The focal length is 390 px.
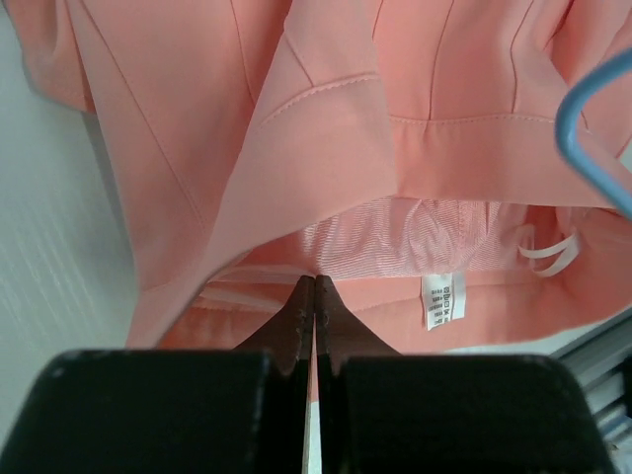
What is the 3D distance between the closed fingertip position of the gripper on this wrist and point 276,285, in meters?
0.027

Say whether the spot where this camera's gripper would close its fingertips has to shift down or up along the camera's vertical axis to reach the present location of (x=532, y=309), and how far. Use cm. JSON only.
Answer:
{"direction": "down", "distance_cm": 2.8}

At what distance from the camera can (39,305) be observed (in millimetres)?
159

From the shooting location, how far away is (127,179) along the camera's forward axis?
16.0 centimetres

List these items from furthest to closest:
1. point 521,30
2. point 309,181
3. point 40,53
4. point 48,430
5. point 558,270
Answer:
1. point 558,270
2. point 521,30
3. point 40,53
4. point 309,181
5. point 48,430

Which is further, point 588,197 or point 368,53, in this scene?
point 588,197

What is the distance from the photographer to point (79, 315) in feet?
0.542

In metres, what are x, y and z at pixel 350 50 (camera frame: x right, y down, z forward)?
(0.011, -0.061, 0.127)

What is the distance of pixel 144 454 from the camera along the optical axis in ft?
0.094

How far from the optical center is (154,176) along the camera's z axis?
0.162 metres

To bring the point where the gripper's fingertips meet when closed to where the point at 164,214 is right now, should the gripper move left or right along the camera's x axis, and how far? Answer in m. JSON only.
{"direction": "left", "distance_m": 0.065}

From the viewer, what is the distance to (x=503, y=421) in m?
0.030

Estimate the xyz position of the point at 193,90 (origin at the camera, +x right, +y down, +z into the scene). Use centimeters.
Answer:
(-5.1, -5.9, 15.7)

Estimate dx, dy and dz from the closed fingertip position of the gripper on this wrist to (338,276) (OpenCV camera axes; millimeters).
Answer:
(12, 2, 32)

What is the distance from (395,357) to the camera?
33mm

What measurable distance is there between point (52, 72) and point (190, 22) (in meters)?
0.055

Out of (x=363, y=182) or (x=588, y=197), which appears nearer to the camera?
(x=363, y=182)

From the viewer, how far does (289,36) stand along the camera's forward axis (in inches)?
5.05

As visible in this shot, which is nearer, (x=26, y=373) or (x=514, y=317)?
(x=26, y=373)

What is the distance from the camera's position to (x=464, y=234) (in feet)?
0.668

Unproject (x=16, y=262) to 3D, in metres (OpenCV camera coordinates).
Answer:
(-0.122, 0.012, 0.155)

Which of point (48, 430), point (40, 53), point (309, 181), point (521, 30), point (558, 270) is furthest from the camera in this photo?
point (558, 270)

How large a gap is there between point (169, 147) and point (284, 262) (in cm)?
6.8

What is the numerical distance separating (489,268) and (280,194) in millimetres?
153

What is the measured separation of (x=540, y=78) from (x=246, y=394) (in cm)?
20.4

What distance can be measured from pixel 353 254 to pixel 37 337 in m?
0.141

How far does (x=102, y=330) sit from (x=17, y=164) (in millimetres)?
76
